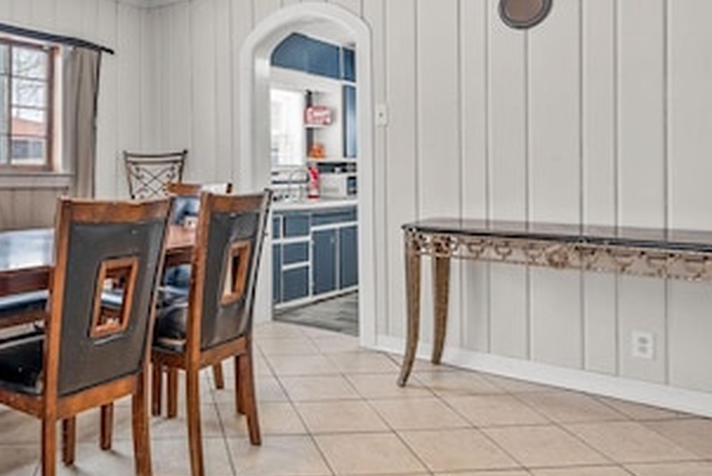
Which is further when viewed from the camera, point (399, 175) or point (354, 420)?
point (399, 175)

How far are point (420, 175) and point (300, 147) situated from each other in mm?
2956

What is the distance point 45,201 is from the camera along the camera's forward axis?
4.20 meters

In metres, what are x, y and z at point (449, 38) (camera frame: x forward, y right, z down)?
(3.95, 0.50, -1.15)

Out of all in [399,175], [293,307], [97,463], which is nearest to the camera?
[97,463]

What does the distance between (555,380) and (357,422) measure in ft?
4.03

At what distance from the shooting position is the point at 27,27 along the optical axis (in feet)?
13.2

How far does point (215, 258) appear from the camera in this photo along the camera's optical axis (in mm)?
2425

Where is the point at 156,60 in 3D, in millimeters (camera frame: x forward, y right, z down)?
(5064, -1588, -1421)

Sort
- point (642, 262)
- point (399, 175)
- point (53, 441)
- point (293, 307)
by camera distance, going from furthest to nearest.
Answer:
point (293, 307) > point (399, 175) > point (642, 262) > point (53, 441)

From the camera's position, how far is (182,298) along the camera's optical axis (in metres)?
2.96

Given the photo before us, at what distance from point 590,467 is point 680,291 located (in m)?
1.09

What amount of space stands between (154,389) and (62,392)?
124 cm

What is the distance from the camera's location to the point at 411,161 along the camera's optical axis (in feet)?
13.6

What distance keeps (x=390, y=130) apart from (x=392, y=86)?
27 cm

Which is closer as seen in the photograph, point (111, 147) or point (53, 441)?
point (53, 441)

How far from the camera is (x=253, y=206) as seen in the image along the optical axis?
101 inches

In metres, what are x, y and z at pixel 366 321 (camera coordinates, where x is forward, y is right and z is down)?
(4.38, 0.03, 0.50)

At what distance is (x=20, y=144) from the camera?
160 inches

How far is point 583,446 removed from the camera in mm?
3050

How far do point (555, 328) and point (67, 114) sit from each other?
328 cm

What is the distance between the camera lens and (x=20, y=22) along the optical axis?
3999mm

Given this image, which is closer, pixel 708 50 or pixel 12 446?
pixel 12 446
